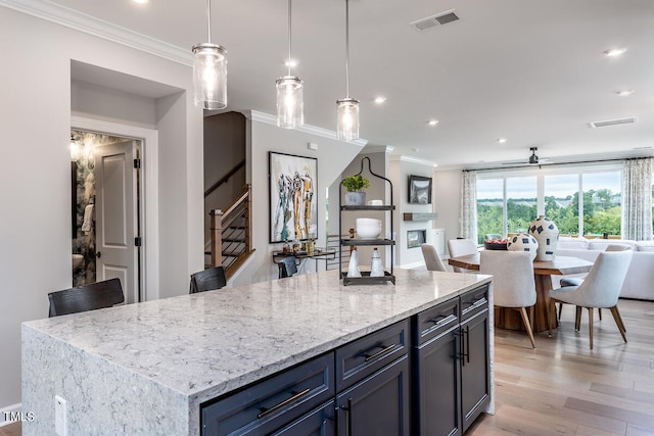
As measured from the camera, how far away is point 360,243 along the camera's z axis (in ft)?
7.84

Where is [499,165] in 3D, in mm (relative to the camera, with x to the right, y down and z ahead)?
(4567, -1382, 10805)

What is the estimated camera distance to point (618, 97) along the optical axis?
4.69 metres

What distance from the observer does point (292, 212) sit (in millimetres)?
5773

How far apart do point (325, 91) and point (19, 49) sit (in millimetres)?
2690

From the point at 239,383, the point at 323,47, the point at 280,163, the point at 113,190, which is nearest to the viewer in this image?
the point at 239,383

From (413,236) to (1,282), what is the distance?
8367mm

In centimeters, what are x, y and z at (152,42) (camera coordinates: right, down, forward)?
(-135, -136, 316)

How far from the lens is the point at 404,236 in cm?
934

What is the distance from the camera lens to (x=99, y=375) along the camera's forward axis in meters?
1.15

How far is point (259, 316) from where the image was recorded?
164 centimetres

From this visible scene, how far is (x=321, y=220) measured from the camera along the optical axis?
6438 millimetres

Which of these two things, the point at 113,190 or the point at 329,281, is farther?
the point at 113,190

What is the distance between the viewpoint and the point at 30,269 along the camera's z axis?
260 cm

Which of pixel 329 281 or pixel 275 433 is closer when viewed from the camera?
pixel 275 433

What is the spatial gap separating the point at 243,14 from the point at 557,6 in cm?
205

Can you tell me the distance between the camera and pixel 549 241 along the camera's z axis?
4742 millimetres

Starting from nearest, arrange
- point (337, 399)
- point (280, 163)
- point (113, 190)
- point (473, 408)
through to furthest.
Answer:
point (337, 399), point (473, 408), point (113, 190), point (280, 163)

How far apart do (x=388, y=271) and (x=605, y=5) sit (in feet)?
7.28

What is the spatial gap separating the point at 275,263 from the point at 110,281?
347cm

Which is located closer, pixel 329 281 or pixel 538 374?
pixel 329 281

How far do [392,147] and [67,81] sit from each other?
618 centimetres

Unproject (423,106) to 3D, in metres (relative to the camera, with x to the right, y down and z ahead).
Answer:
(1.21, -1.39, 5.09)
